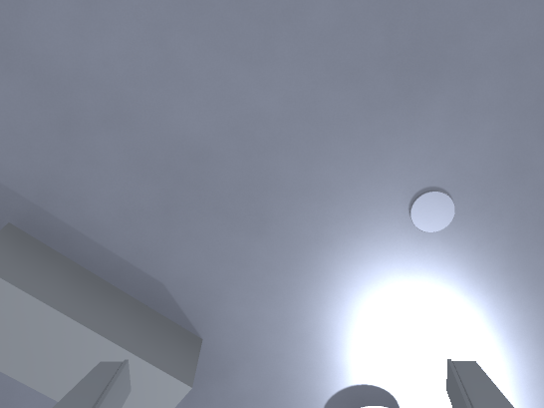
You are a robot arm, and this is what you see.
By how much, and which way, is the block at column 60, row 323 off to the side of the gripper?
A. right 11.3 cm
B. left 11.3 cm

B. left 11.3 cm

how far in front of the tool tip is the block at column 60, row 323, along the approach
A. 35.7 cm
B. 18.2 cm
C. 9.3 cm

C. 9.3 cm

Which way should you move, and how far in each direction, so you point directly at the coin at column 432, row 210?
A. right 6.9 cm / up 0.8 cm
B. left 6.9 cm / up 0.8 cm

A. right 6.9 cm / up 0.8 cm

